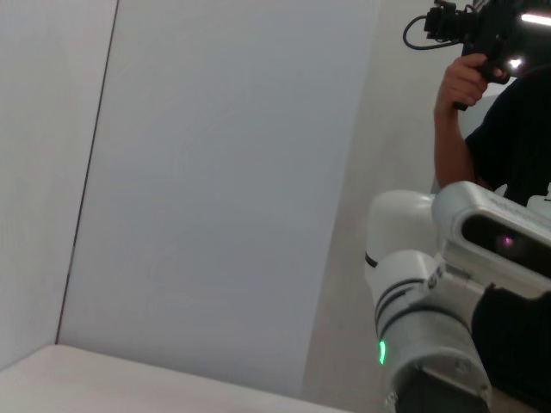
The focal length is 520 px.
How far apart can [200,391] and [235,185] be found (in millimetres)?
301

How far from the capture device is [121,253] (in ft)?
2.636

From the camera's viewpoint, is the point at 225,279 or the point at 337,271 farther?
the point at 337,271

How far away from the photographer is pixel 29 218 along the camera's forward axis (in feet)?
2.183

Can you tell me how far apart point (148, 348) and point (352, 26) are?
58.0 centimetres

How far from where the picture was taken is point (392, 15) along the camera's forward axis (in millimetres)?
1406

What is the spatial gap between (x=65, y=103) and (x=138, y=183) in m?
0.161

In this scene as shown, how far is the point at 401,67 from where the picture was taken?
4.551 feet

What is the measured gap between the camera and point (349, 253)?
1413 mm

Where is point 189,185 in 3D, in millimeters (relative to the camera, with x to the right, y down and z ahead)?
(-122, -36, 800)

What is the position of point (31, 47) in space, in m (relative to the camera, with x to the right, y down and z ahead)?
(-0.268, -0.182, 0.596)

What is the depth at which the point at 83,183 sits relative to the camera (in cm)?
79.7

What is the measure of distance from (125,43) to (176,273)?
0.356 m

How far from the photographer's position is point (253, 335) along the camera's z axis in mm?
804

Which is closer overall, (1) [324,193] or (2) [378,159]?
(1) [324,193]

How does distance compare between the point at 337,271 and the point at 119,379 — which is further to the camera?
the point at 337,271

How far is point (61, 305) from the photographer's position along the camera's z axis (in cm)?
80.7

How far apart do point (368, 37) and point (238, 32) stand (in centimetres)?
19.8

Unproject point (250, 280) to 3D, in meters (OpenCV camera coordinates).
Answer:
(-0.029, 0.109, 0.802)

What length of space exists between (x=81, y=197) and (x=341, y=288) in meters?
0.824

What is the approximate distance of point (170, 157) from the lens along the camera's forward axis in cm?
80.0
